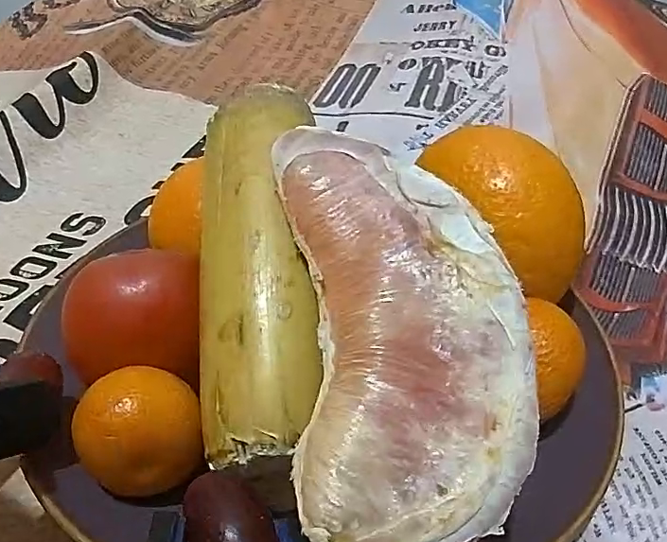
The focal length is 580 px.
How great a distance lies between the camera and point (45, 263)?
0.243m

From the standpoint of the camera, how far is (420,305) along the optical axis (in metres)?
0.118

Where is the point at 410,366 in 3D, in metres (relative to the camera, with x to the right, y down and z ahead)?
(0.015, 0.018, 0.111)

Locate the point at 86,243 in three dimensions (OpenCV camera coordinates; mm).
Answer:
(-113, -16, 255)

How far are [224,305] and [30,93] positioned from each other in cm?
26.6

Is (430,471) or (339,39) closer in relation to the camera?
(430,471)

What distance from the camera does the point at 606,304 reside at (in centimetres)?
21.6

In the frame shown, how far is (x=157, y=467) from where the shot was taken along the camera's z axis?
0.131 meters

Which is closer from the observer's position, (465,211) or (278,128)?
(465,211)

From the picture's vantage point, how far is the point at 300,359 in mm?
129

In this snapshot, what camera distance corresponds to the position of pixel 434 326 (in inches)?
4.52

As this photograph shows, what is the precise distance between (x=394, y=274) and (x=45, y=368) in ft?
0.314

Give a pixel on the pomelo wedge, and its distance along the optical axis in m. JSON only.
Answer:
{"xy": [410, 353], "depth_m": 0.112}

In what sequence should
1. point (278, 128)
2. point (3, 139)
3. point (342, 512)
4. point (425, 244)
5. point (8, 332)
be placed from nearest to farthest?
1. point (342, 512)
2. point (425, 244)
3. point (278, 128)
4. point (8, 332)
5. point (3, 139)

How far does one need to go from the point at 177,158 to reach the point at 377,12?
0.228 meters

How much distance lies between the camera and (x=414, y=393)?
0.107 meters

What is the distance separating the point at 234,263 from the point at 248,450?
0.045m

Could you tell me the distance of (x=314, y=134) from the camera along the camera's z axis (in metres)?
0.145
